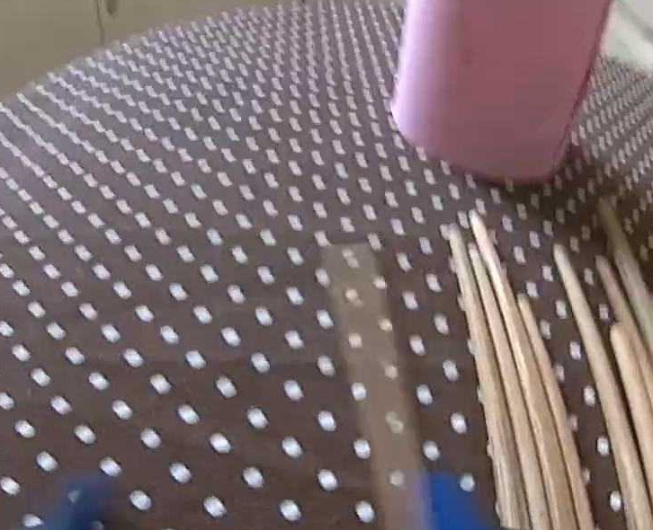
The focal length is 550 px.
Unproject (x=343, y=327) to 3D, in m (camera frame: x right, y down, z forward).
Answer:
(0.005, 0.018, 0.159)

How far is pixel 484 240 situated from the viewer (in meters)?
0.191

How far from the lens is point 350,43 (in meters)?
0.315

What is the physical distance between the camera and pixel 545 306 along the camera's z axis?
17.3 cm

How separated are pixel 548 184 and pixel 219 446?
0.576 ft

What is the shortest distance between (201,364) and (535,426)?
0.094m

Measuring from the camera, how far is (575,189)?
22.7 cm

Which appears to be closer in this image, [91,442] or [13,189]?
[91,442]

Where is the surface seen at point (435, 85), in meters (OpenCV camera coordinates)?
(0.045, -0.072, 0.212)

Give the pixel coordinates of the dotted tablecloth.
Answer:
[94,312]

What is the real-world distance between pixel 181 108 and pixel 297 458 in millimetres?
181

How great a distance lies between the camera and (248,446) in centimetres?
12.9

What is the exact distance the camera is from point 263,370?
147 millimetres

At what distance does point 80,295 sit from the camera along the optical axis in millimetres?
159

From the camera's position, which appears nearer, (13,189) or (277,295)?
(277,295)

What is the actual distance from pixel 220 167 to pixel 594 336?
14.8 centimetres

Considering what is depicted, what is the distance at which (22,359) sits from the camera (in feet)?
0.460

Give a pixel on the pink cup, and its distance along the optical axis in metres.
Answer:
(508, 33), 0.182 metres

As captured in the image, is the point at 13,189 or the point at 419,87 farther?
the point at 419,87
